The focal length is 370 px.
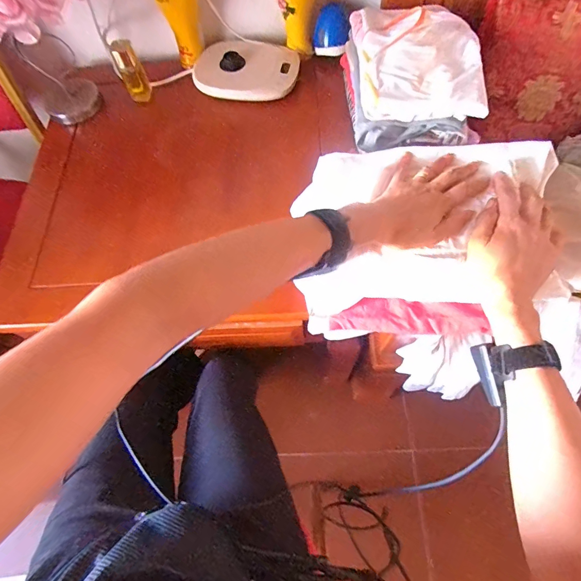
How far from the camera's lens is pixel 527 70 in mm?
687

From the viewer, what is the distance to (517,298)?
38.0 centimetres

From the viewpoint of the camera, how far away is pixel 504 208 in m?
0.42

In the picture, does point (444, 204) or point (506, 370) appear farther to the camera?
point (444, 204)

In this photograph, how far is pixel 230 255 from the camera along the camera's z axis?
30.9 cm

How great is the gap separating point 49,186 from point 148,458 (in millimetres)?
533

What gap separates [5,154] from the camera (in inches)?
42.56

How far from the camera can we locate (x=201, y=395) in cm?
62.0

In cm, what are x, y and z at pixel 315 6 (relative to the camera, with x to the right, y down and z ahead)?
(5.3, -58.8, 77.5)

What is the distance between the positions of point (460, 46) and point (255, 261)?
19.69 inches

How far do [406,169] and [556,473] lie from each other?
0.35 m

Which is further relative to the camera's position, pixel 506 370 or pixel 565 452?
pixel 506 370

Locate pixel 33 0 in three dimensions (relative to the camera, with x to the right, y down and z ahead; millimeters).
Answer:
(-387, -437, 564)

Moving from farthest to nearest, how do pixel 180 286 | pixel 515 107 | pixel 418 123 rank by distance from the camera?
1. pixel 515 107
2. pixel 418 123
3. pixel 180 286

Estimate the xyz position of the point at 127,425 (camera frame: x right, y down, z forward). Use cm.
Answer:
(-24.4, 20.2, 56.1)

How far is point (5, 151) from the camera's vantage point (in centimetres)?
107.3

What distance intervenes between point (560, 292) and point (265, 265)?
1.162 ft

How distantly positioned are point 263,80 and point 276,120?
93mm

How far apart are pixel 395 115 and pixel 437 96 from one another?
0.06 metres

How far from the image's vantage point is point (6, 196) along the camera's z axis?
0.85m

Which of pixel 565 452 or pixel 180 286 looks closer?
pixel 180 286

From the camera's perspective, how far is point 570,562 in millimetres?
274

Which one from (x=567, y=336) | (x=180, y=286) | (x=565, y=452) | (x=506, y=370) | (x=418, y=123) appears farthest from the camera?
(x=567, y=336)
